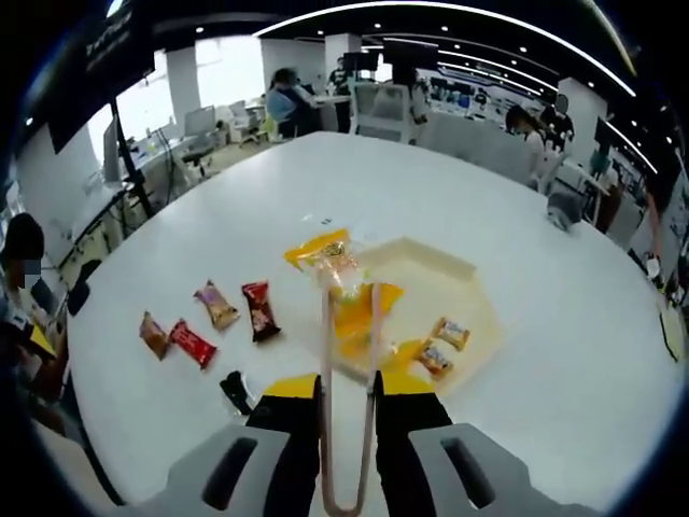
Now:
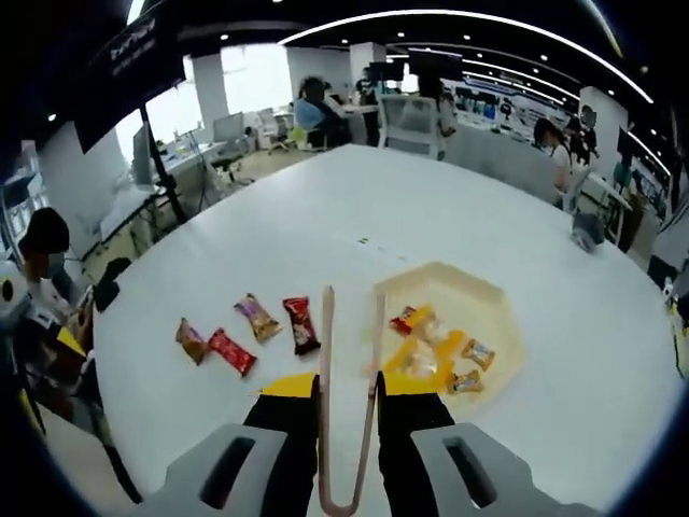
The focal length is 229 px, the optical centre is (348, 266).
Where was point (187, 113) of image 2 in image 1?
[159, 109]
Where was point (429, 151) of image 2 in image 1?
[400, 138]
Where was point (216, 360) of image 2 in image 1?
[178, 352]
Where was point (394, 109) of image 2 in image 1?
[366, 97]
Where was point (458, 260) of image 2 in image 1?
[426, 238]
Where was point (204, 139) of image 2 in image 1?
[175, 134]
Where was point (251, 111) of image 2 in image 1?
[223, 105]
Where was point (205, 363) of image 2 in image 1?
[167, 357]
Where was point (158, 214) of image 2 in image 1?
[129, 213]
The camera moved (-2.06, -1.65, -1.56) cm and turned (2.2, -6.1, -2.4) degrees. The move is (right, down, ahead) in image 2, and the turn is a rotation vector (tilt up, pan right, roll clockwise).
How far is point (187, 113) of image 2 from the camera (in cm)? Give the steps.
Same point in image 1: (159, 109)
Lens distortion: too large to triangulate
Depth by eye ≈ 273.1 cm
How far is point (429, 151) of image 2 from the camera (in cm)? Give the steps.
Same point in image 1: (400, 138)
Lens distortion: too large to triangulate
Depth by eye ≈ 151.1 cm
